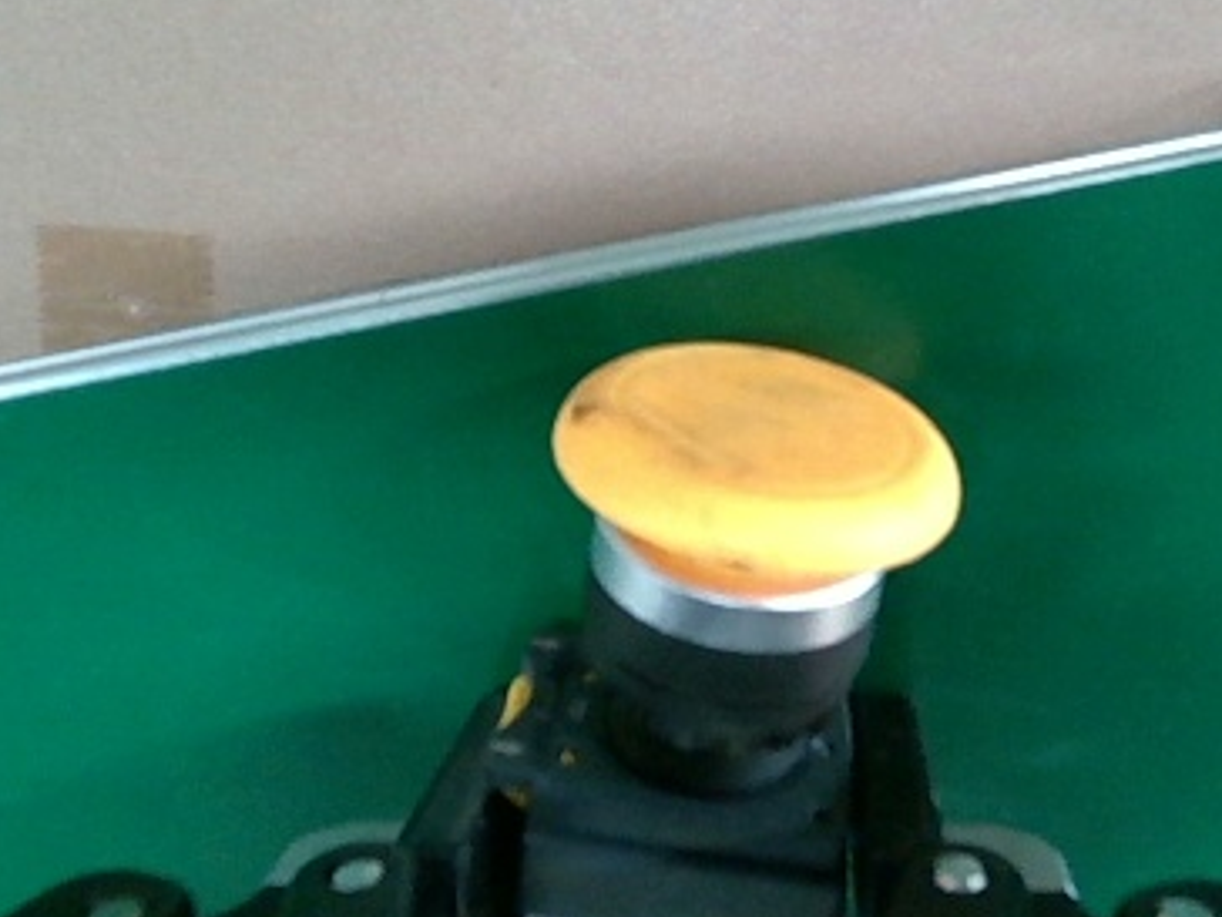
The breadth of the yellow button is about 4 centimeters.
